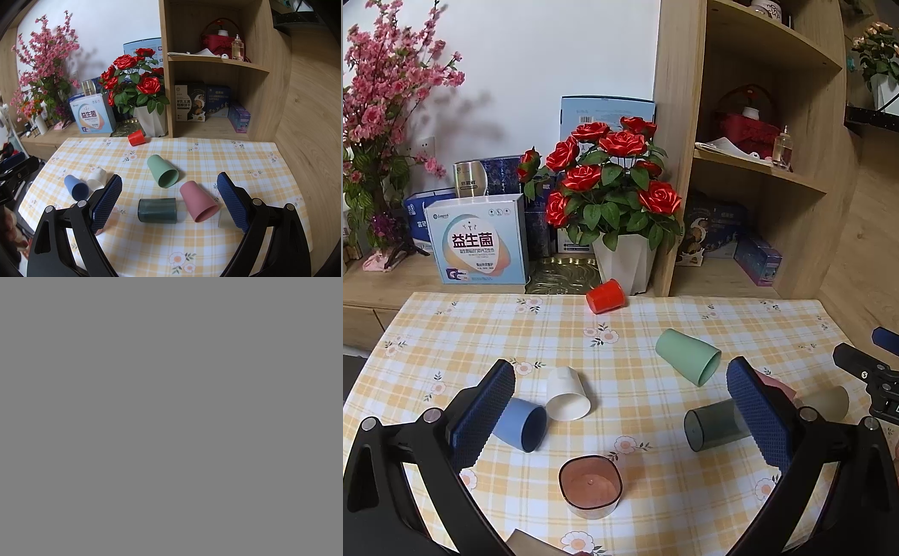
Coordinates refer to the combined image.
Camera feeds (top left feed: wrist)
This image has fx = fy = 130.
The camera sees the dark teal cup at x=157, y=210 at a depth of 26.7 cm.
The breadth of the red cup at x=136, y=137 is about 7.0 cm.
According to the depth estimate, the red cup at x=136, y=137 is 54.1 cm from the camera.
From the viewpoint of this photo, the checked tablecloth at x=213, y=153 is 49.8 cm away.
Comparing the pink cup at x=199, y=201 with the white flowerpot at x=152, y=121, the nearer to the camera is the pink cup.
